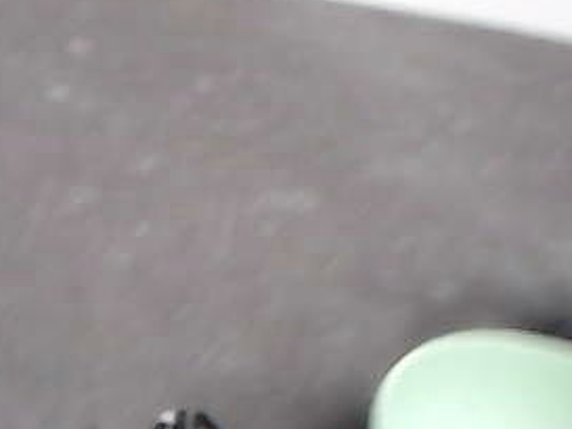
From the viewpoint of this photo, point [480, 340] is 33.5 cm away.
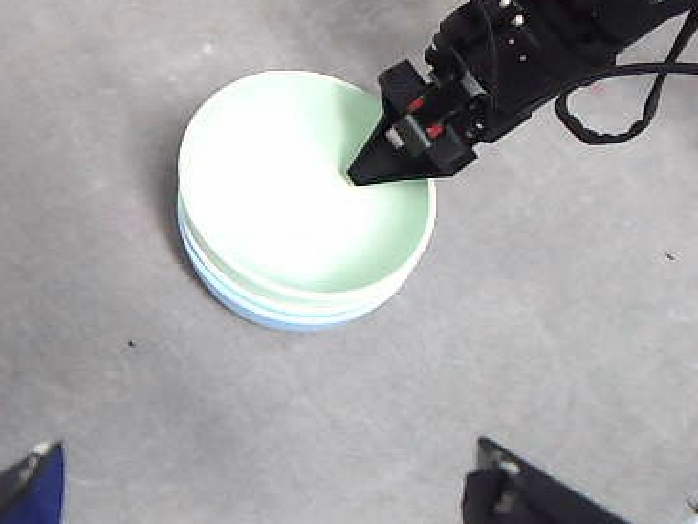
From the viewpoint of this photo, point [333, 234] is 49.3 cm away.
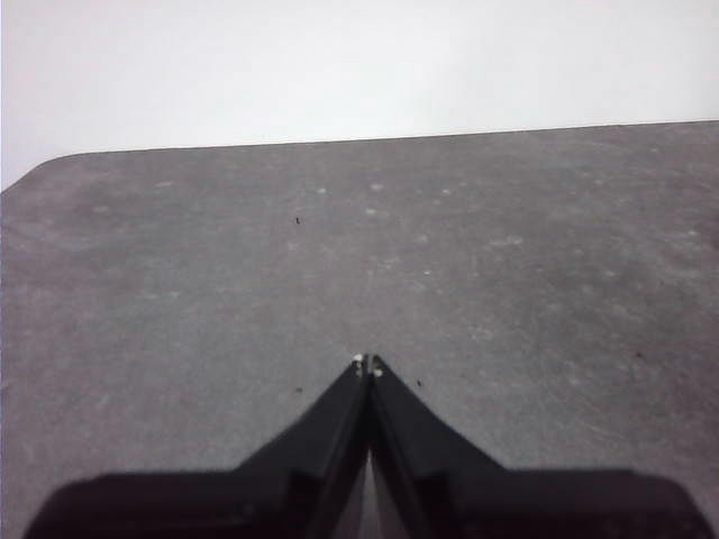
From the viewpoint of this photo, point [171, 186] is 62.8 cm away.
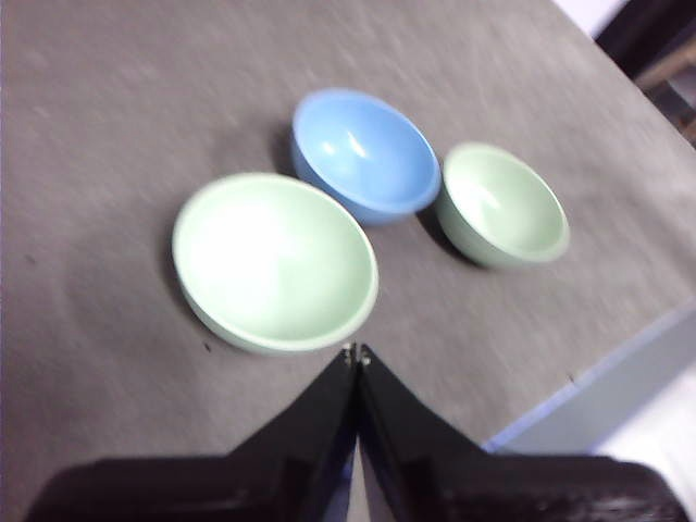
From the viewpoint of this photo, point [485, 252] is 46.2 cm away.
